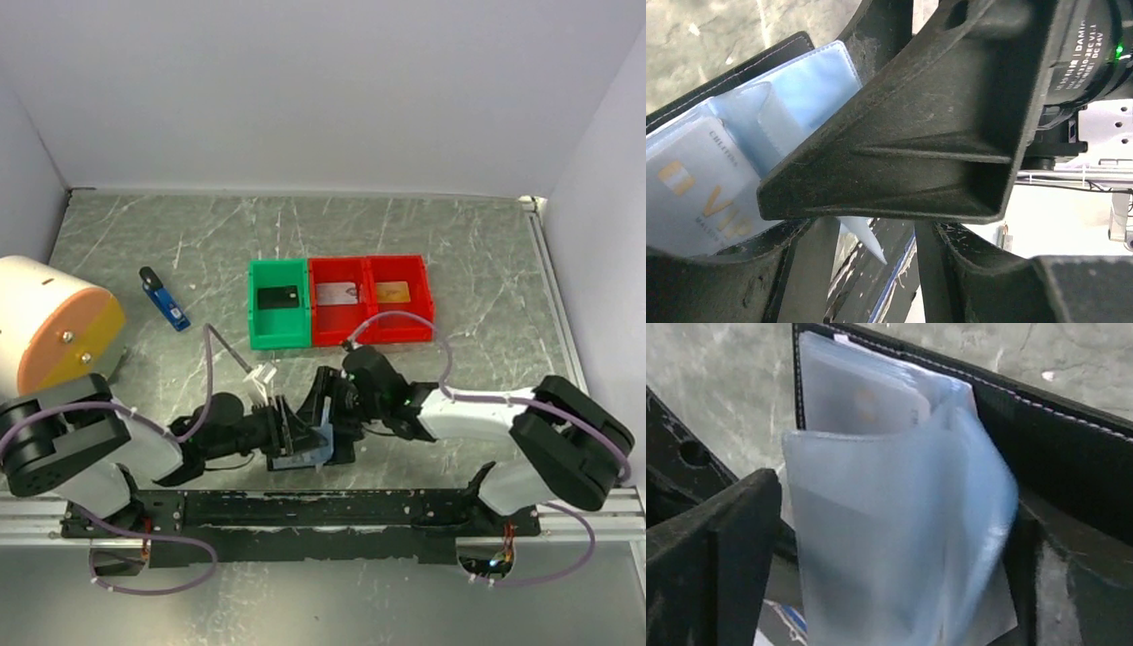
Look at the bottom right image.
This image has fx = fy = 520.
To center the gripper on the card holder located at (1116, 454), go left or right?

right

